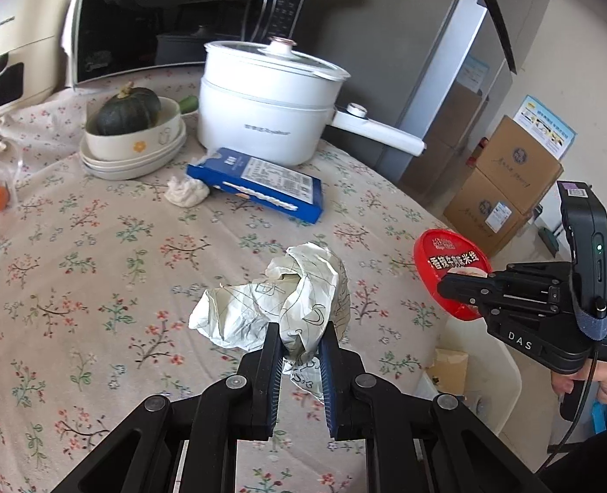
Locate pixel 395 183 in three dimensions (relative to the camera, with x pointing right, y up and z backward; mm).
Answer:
(233, 161, -639)

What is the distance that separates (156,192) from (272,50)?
27.7 centimetres

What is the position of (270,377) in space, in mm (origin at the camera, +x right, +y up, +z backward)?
(-11, -44, -81)

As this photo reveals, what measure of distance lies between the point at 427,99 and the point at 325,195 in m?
0.365

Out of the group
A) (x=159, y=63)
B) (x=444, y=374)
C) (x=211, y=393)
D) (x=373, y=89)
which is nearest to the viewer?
(x=211, y=393)

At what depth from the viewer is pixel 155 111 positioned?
0.299m

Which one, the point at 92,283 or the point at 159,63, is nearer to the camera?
the point at 92,283

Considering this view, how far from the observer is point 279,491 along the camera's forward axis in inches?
5.48

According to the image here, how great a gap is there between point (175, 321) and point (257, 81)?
29.8cm

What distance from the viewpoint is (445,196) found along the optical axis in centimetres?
128.6

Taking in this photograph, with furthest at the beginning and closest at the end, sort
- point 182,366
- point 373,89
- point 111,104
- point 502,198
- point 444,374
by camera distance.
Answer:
point 502,198 → point 373,89 → point 444,374 → point 111,104 → point 182,366

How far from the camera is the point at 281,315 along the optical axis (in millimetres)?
116

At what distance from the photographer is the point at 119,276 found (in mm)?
222

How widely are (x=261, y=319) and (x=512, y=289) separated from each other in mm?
188

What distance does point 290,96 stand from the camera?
31.8 centimetres

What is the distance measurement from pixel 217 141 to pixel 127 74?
26.0cm

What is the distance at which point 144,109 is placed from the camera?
0.914 ft

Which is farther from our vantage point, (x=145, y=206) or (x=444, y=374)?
(x=444, y=374)

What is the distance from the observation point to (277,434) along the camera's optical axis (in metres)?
0.174

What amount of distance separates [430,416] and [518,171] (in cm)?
123.0

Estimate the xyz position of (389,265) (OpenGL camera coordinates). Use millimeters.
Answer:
(115, -24, -346)

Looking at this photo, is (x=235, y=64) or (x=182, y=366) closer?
(x=182, y=366)

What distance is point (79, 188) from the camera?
27.6cm
